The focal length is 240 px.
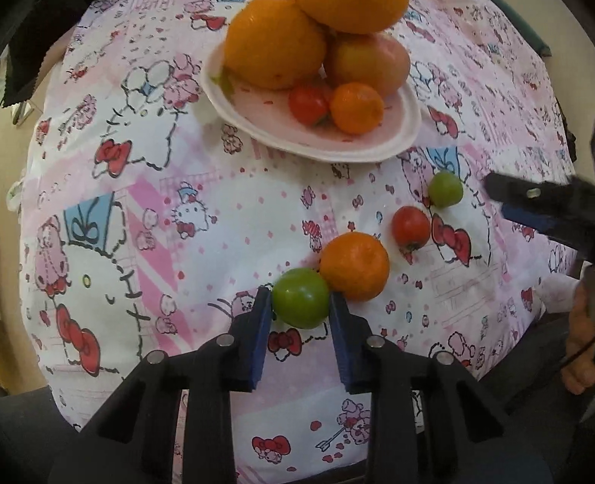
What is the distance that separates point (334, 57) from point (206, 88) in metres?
0.104

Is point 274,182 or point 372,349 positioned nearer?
point 372,349

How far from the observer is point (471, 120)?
219 millimetres

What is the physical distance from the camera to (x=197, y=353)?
0.069 metres

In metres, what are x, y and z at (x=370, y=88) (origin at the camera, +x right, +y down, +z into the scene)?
(0.056, -0.118, 0.147)

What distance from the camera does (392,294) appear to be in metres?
0.161

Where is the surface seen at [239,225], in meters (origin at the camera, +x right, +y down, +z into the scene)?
(-0.038, -0.011, 0.148)

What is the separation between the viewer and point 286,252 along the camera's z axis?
0.496 ft

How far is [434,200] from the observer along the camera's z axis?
7.16 inches

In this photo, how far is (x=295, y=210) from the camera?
0.517 feet

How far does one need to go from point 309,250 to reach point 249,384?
0.101m

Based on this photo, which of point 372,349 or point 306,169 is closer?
point 372,349

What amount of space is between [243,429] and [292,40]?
26.9 centimetres

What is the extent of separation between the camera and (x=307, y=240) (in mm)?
156

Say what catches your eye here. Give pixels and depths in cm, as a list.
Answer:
- piled plate [405,137]: 16.5 cm
- small orange [354,265]: 13.0 cm

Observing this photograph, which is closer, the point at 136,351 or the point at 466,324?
the point at 136,351

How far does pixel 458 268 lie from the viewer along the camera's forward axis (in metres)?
0.177

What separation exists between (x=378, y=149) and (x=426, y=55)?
0.838ft
